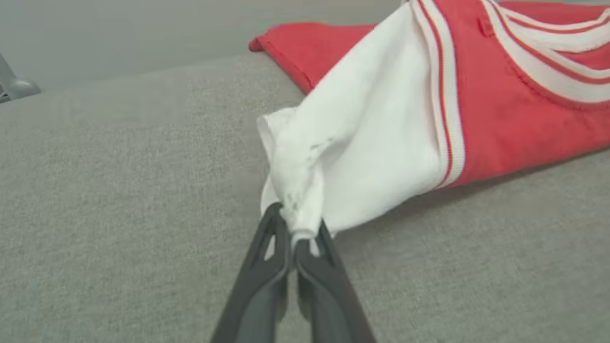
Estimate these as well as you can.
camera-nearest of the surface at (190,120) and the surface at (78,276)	the surface at (78,276)
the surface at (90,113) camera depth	0.258 meters
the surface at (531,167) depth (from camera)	0.210 meters
